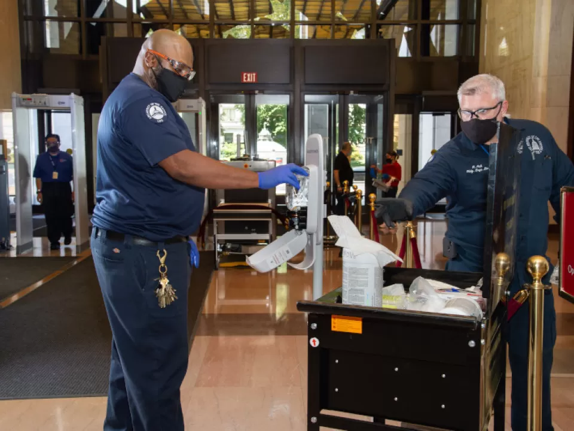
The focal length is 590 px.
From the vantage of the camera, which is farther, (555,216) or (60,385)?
(60,385)

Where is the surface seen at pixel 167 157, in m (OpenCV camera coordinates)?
(-0.39, -0.19, 1.89)

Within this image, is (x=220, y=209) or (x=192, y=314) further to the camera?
(x=220, y=209)

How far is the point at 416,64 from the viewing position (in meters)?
12.5

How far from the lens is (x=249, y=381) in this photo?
10.8 feet

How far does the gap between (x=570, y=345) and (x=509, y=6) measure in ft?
27.6

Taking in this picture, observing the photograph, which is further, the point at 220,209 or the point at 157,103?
the point at 220,209

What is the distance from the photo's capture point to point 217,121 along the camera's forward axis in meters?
11.1

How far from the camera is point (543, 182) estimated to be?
2.26m

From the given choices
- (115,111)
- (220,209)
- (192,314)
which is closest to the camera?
(115,111)

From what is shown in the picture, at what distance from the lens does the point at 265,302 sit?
5168 millimetres

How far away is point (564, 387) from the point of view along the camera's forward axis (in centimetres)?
321

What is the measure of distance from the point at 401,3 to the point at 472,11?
59.8 inches

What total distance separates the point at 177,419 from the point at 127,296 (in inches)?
20.4

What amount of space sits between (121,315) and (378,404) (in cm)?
95

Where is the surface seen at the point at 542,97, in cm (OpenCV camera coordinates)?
(402, -186, 920)

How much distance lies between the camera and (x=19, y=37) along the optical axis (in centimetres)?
1223

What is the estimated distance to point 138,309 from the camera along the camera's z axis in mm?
2039

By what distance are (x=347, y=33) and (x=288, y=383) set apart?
35.3ft

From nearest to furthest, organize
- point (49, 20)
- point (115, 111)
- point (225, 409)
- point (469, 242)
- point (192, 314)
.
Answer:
1. point (115, 111)
2. point (469, 242)
3. point (225, 409)
4. point (192, 314)
5. point (49, 20)

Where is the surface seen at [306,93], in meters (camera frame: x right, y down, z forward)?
(0.36, -2.22, 10.70)

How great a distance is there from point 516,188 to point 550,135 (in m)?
0.57

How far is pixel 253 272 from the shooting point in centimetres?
657
